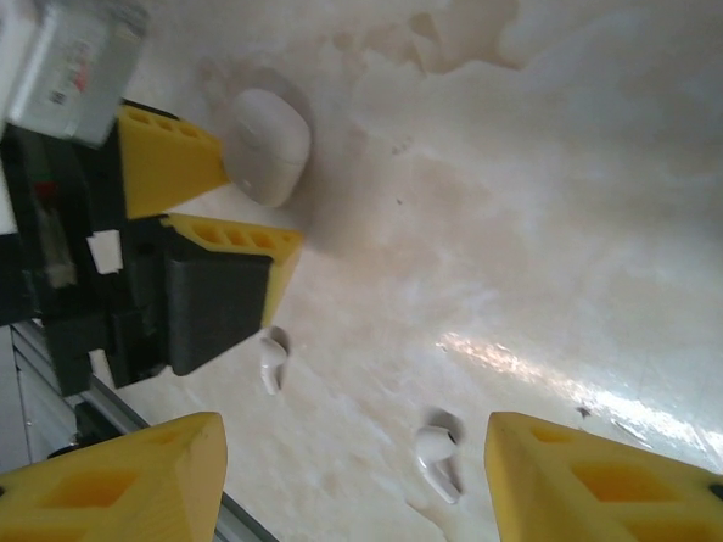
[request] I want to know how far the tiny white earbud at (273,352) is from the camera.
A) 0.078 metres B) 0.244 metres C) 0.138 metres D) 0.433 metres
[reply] B
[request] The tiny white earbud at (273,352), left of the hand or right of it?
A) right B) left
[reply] B
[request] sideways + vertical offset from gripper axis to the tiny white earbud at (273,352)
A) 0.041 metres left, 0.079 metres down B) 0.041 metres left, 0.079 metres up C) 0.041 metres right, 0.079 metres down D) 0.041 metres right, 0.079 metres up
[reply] A
